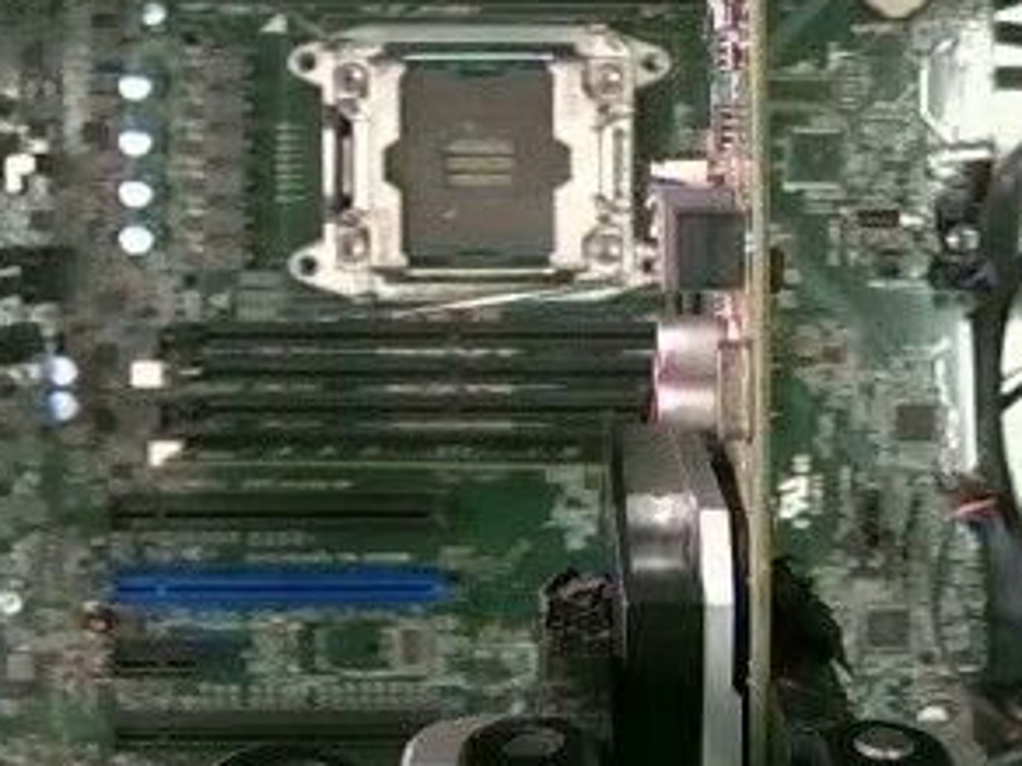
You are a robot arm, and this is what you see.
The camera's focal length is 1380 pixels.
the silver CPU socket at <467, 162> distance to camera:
37.8 centimetres.
